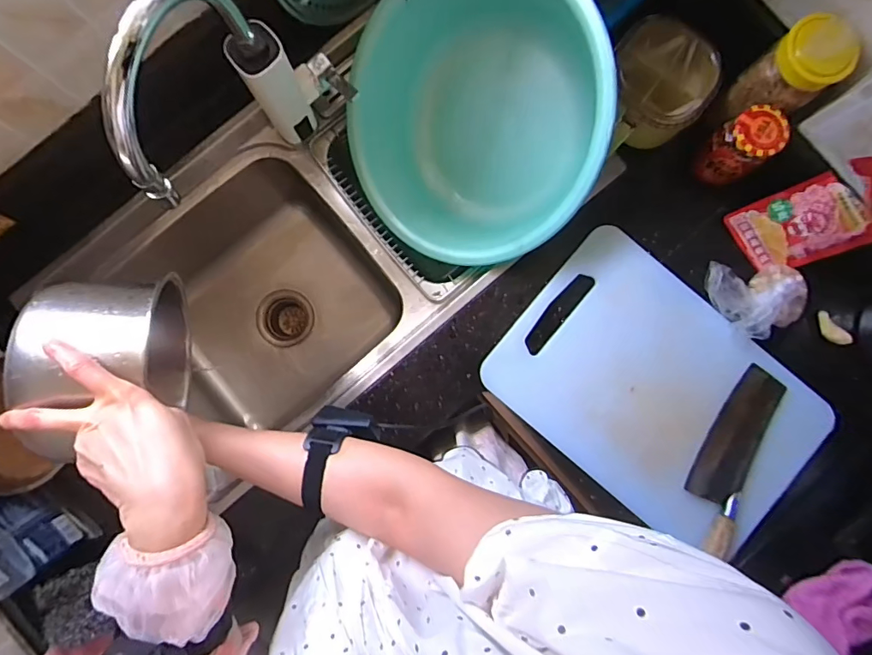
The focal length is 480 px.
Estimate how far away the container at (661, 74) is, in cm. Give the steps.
Edges: (652, 14), (652, 149)
Physical size ~ 18.7 cm
Apparent size = 149 - 14 = 135 px
Depth = focal length * physical size / apparent size = 480 * 18.7 / 135 = 66.5 cm
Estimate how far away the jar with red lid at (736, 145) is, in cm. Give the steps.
Edges: (695, 176), (785, 115)
Physical size ~ 14.5 cm
Apparent size = sqrt((785 - 695)**2 + (176 - 115)**2) = 109 px
Depth = focal length * physical size / apparent size = 480 * 14.5 / 109 = 63.9 cm
